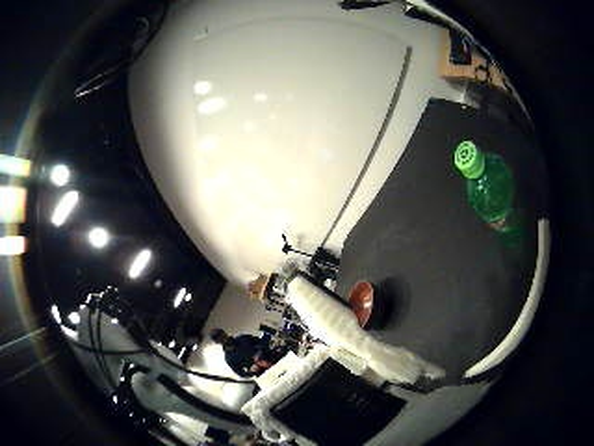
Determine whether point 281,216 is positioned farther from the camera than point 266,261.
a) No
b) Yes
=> a
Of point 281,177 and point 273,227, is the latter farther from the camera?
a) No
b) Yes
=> b
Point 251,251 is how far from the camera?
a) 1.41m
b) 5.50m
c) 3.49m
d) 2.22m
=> d
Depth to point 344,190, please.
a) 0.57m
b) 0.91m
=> b
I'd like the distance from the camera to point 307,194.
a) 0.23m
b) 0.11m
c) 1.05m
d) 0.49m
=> c
